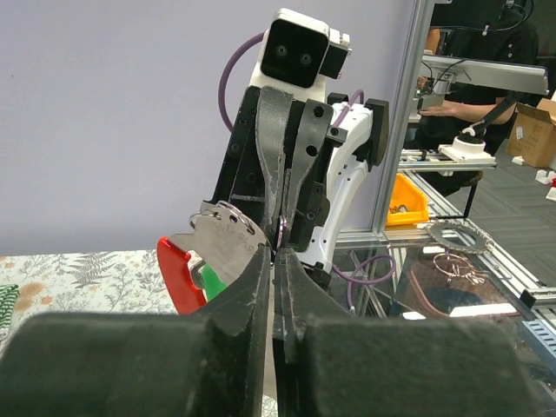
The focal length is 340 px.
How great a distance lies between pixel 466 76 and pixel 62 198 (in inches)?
41.44

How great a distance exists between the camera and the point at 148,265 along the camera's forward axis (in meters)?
0.74

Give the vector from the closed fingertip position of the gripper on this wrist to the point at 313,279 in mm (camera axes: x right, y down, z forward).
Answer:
(54, 81, 361)

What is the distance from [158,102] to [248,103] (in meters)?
0.54

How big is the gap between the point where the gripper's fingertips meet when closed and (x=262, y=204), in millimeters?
54

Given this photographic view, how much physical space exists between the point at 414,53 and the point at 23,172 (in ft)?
2.83

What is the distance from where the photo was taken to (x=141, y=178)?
0.76 meters

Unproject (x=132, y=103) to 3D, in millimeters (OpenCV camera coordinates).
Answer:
(-301, -223, 684)

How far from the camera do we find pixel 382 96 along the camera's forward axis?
0.74 m

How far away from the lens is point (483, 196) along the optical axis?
10.543 ft

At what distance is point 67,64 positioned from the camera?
2.080ft

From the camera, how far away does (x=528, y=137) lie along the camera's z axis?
4.01 meters

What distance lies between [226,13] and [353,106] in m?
0.33

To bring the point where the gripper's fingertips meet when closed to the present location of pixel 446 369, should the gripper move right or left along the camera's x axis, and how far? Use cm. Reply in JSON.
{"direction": "right", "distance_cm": 1.9}

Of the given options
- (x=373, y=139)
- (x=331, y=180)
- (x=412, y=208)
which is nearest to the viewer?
(x=331, y=180)

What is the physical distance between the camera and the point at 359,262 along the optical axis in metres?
0.78

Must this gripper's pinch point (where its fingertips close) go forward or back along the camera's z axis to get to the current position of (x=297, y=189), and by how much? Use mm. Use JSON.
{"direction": "forward", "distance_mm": 28}

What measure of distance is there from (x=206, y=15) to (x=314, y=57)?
1.653 ft

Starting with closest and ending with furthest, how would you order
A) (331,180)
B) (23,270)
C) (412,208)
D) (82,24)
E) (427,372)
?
(427,372) < (331,180) < (82,24) < (23,270) < (412,208)

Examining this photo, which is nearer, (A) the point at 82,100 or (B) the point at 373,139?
(B) the point at 373,139

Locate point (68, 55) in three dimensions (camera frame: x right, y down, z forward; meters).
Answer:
(-0.398, -0.297, 0.627)

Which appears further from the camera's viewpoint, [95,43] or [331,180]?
[95,43]

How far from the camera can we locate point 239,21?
63.8cm

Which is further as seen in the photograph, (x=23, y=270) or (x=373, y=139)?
(x=23, y=270)

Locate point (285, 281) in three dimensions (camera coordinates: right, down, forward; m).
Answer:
(0.002, 0.020, 0.101)

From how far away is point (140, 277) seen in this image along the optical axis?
0.71 meters

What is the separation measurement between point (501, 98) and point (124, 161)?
4.444ft
